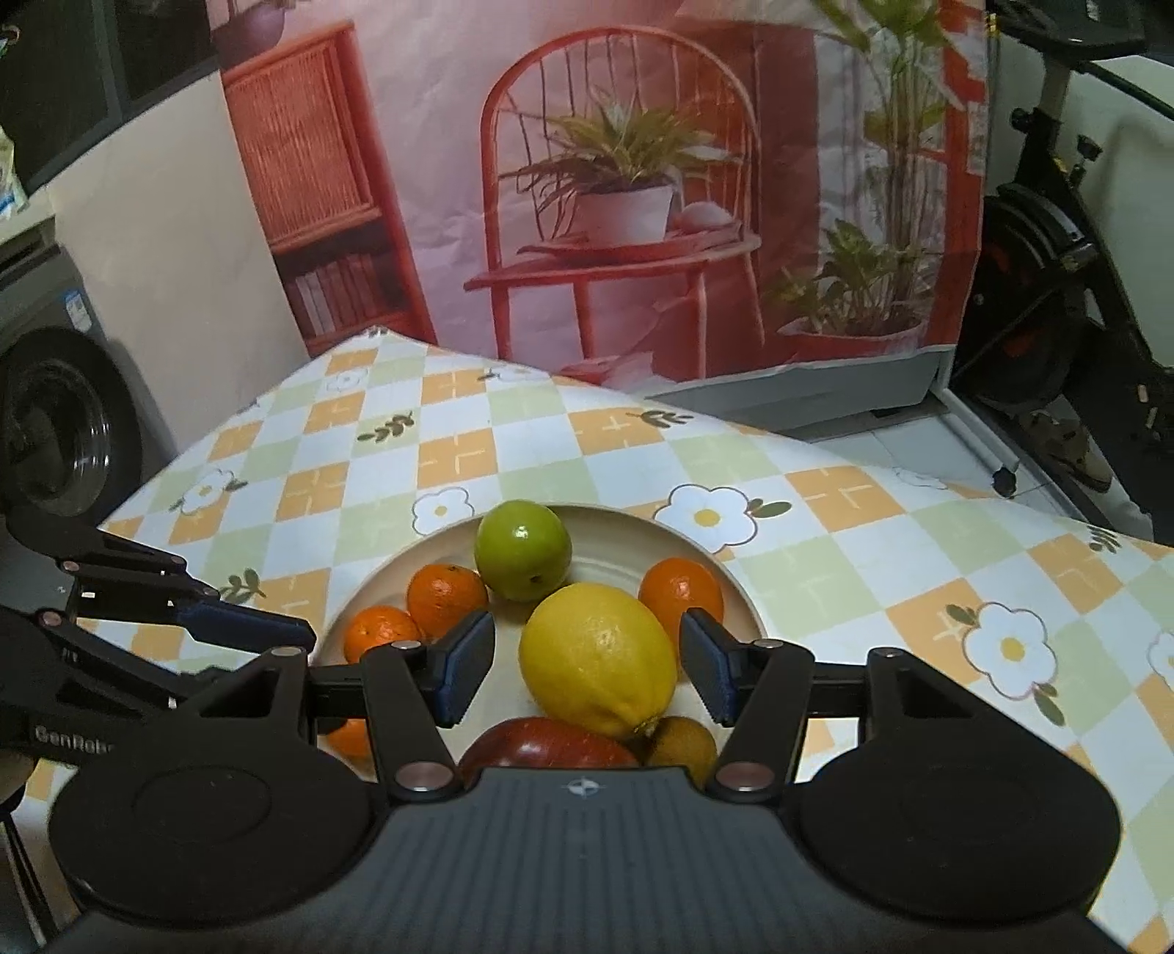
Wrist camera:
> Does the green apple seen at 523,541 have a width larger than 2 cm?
yes
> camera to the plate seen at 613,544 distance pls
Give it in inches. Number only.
10.4
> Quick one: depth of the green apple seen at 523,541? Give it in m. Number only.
0.240
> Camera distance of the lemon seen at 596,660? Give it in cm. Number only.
17.3
